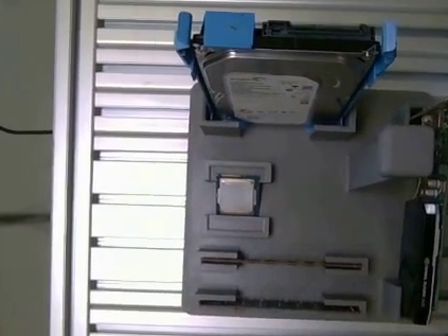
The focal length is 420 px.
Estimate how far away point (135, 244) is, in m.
0.38
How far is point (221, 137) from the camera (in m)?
0.37
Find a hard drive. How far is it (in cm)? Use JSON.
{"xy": [282, 73], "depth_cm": 24.6}
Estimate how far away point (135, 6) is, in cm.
37.7
